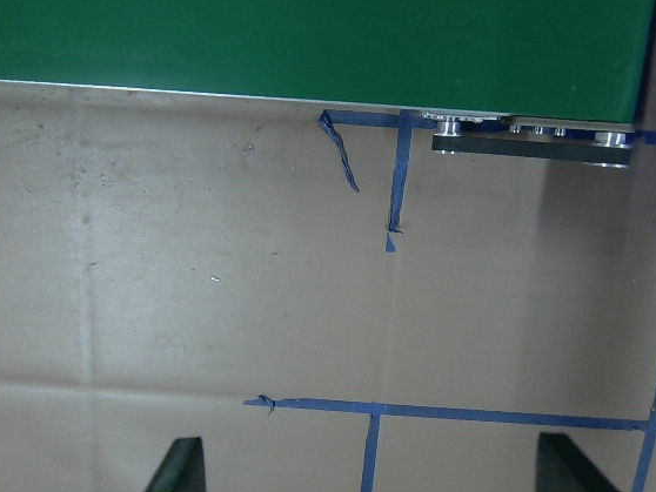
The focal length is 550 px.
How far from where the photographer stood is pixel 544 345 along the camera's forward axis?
452 mm

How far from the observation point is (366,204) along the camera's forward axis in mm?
428

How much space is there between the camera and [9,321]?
45.4 cm

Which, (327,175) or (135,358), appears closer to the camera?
(327,175)

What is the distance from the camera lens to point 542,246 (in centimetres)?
43.3

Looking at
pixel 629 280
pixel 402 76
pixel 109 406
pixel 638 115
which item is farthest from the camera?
pixel 109 406

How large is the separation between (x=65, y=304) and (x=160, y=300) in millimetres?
80

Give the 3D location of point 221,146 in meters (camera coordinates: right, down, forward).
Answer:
(-0.082, -0.077, 0.420)

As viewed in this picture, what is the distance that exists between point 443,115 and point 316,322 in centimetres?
19.7

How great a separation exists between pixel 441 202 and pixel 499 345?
0.13 metres

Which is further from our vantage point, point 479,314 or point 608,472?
point 608,472

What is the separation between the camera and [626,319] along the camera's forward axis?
0.45 meters

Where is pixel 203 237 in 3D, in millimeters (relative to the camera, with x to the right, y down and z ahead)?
(-99, -7, 436)

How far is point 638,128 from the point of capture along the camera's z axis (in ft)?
1.35

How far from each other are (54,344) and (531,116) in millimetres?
409

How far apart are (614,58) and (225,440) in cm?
41.4

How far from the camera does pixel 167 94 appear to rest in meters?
0.41

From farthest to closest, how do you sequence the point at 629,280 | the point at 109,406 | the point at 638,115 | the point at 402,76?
the point at 109,406
the point at 629,280
the point at 638,115
the point at 402,76

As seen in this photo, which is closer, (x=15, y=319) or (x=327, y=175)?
(x=327, y=175)

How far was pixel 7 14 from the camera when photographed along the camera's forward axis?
33.5cm

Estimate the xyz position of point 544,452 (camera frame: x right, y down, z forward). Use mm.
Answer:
(55, 53, 138)

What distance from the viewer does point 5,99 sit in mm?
414

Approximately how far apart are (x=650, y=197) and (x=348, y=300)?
24.8cm
